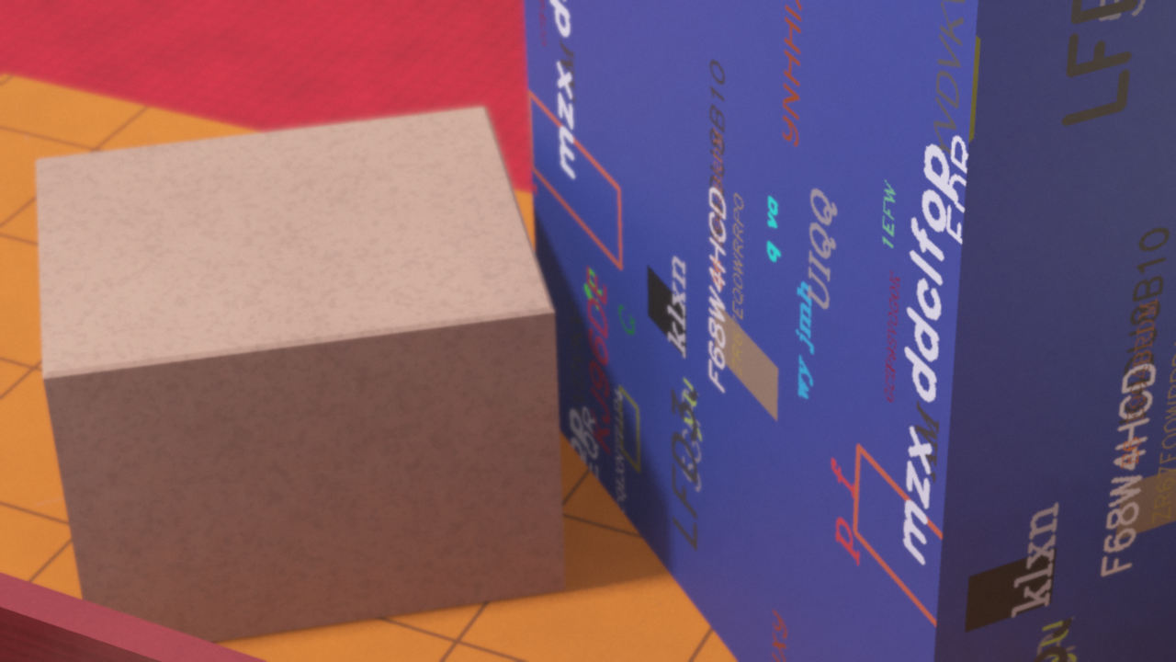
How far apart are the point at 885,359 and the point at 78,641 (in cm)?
14.0

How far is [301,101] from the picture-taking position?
2.268m

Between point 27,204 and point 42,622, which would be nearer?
point 42,622

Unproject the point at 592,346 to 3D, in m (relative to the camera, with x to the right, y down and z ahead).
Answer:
(0.001, 0.003, 0.518)

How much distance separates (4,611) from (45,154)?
13.92 inches

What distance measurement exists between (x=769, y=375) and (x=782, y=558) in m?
0.037

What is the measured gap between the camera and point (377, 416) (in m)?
0.475

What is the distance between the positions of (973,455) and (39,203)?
20.9cm

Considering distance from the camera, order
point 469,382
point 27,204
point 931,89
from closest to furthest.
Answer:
point 931,89
point 469,382
point 27,204

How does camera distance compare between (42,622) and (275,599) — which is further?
(275,599)

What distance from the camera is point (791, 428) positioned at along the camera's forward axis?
43.6 cm

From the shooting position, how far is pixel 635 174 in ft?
1.547

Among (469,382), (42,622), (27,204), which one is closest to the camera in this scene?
(42,622)

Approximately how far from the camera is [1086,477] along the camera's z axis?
0.401 meters

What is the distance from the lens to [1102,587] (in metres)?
0.416

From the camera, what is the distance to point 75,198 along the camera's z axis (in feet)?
1.660

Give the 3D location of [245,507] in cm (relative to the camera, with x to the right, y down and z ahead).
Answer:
(-6.4, 3.3, 48.0)

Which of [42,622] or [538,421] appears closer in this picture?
[42,622]

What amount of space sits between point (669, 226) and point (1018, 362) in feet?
0.324

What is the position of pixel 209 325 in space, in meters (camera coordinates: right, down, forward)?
(-0.069, -0.001, 0.467)

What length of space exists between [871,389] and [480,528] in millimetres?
116

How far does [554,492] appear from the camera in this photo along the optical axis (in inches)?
19.39

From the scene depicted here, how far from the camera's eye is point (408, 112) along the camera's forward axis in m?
2.246
